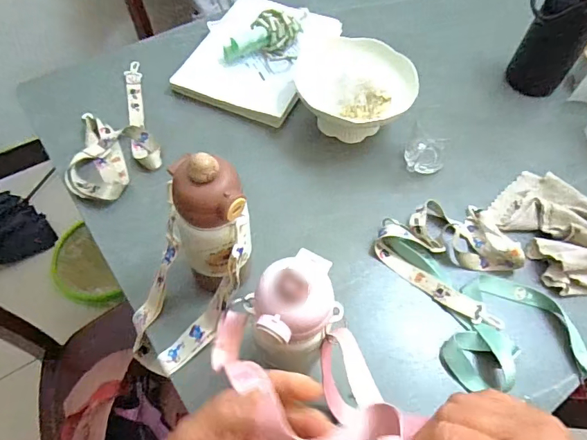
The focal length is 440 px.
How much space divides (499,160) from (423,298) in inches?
11.29

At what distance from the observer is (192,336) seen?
0.542 meters

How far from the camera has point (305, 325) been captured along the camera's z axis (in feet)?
1.211

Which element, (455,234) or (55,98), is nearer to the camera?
(455,234)

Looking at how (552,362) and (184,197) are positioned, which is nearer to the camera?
(184,197)

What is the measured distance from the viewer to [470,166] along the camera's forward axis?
71.5cm

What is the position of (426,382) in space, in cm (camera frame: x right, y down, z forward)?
(16.4, 20.1, 54.1)

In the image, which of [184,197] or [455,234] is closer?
[184,197]

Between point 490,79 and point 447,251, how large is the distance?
396mm

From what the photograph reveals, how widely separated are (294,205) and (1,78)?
1261 mm

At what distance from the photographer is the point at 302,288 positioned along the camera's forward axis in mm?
357

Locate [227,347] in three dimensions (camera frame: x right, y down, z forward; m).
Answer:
(-0.061, 0.119, 0.408)

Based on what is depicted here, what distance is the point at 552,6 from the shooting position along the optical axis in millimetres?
706

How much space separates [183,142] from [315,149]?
21.6 cm

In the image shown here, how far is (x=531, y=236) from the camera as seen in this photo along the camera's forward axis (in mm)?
647

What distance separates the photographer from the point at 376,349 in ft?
1.843

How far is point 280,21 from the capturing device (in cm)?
75.9

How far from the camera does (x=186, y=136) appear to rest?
2.358ft

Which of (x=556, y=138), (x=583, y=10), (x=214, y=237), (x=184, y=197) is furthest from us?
(x=556, y=138)

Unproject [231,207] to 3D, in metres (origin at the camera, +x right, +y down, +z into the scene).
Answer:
(-0.060, -0.012, 0.424)

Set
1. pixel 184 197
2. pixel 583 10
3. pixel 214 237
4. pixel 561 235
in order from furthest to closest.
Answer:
pixel 583 10 → pixel 561 235 → pixel 214 237 → pixel 184 197

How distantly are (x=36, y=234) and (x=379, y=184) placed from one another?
128.5 cm

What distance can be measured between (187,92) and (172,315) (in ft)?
1.299
